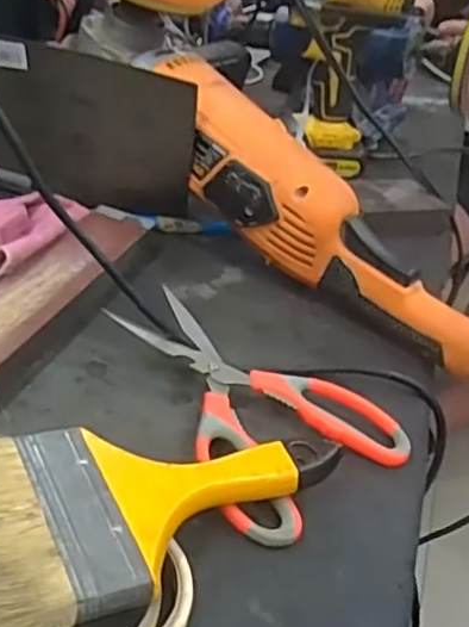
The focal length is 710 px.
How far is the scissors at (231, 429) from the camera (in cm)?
43.1
